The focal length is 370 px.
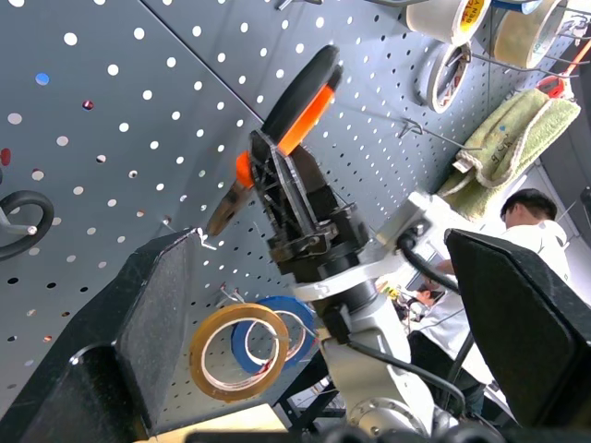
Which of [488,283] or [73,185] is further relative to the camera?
[73,185]

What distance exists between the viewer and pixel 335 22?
0.994 ft

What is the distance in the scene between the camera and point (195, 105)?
0.251 m

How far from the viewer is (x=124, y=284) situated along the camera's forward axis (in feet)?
0.232

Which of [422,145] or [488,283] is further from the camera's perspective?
[422,145]

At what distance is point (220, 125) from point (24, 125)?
125mm

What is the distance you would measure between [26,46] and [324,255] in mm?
186

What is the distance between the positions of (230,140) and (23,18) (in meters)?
0.150

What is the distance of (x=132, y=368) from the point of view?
0.063 metres

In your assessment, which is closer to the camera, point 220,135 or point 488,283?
point 488,283

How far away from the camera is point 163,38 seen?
8.29 inches

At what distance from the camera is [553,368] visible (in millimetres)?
65

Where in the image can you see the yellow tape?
(235,351)

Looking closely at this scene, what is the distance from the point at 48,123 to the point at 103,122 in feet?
0.094

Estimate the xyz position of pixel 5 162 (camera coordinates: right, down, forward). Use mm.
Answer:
(-153, -31, 189)

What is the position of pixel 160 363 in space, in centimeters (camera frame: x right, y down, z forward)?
(-2.8, 2.9, 7.5)

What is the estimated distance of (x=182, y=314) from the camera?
0.091 meters

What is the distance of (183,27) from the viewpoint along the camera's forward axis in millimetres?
214
